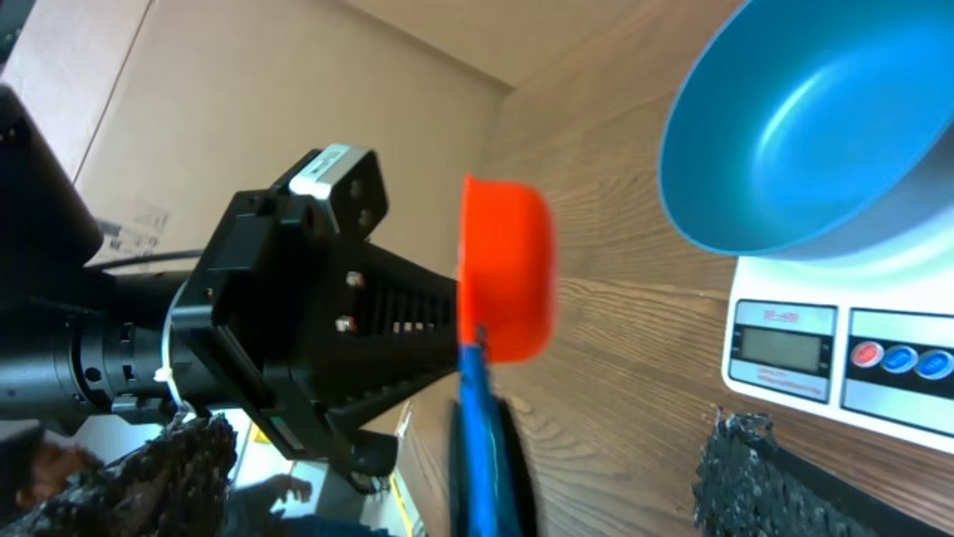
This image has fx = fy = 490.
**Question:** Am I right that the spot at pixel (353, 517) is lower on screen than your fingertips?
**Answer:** yes

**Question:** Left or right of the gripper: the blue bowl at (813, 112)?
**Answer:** right

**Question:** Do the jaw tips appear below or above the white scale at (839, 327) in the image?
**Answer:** below

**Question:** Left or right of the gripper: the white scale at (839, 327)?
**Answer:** right

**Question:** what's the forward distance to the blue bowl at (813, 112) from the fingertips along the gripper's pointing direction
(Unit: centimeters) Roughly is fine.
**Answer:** 24 centimeters

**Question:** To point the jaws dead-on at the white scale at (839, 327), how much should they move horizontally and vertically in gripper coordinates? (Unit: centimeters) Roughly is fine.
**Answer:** right 20 centimeters, then down 7 centimeters

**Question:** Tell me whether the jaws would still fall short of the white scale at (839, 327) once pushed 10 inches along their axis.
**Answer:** no

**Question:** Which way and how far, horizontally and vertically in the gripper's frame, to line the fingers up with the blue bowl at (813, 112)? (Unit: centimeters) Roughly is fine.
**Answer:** right 21 centimeters, then up 3 centimeters

